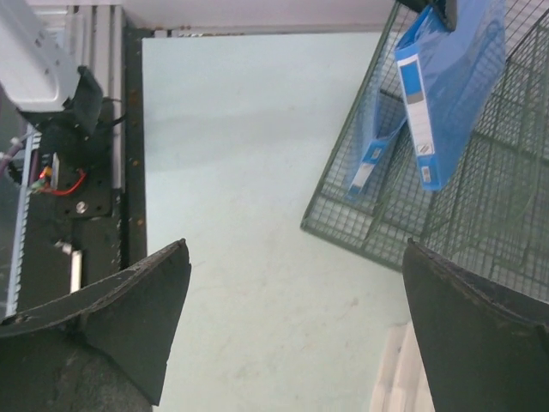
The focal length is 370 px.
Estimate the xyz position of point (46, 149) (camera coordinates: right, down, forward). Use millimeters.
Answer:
(-276, -68, 466)

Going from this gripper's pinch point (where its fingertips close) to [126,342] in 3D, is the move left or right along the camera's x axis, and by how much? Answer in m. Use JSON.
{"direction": "left", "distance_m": 0.046}

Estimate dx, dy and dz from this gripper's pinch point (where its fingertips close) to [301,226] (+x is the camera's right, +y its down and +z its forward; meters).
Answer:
(0.031, 0.012, 0.387)

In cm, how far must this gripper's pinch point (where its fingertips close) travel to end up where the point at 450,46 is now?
26.4

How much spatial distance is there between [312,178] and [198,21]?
40.8 cm

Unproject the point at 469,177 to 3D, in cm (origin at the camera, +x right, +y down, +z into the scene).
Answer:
(32.3, -4.8, 59.0)

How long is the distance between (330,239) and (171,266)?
420mm

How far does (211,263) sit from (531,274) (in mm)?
473

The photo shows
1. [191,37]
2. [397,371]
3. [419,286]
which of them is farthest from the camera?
[191,37]

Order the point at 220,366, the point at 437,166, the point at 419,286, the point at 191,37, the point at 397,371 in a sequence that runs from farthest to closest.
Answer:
the point at 191,37
the point at 220,366
the point at 397,371
the point at 437,166
the point at 419,286

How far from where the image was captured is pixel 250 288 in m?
0.497

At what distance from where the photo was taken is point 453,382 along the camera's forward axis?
0.320 ft

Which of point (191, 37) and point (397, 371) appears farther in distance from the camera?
point (191, 37)

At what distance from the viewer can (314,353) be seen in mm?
468

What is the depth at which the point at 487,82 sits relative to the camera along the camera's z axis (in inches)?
15.52

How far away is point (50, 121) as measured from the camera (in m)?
0.428

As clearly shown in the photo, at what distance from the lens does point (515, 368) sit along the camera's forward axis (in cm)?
6.9

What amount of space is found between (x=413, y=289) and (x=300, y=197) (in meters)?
0.427

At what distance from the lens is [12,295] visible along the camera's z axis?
470mm

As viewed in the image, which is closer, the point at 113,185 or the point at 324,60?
the point at 113,185

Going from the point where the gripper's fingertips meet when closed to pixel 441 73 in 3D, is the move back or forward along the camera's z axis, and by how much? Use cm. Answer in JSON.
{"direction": "forward", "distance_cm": 15.4}

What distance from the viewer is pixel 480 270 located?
527 mm

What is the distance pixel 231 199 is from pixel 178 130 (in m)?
0.144

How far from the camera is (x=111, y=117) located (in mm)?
573

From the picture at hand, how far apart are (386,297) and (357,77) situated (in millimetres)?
392

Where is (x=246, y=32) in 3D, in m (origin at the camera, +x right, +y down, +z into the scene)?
(-0.054, -0.344, 0.736)

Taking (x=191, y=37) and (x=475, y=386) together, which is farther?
(x=191, y=37)
